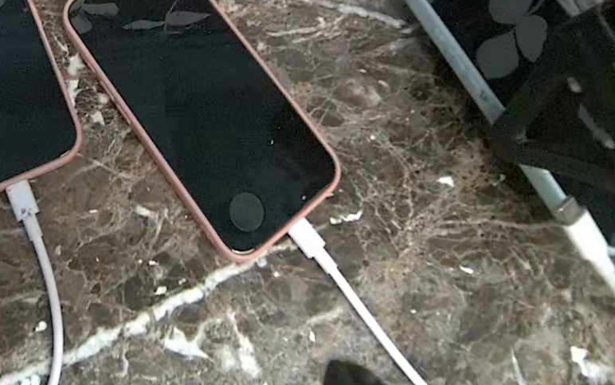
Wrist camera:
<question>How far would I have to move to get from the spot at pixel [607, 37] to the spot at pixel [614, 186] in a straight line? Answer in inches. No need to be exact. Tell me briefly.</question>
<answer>About 2 inches.</answer>
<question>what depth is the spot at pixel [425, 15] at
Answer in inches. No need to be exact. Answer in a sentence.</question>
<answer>I'd say 13 inches.</answer>
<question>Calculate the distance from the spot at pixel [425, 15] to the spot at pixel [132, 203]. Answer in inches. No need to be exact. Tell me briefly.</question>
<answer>Close to 7 inches.</answer>
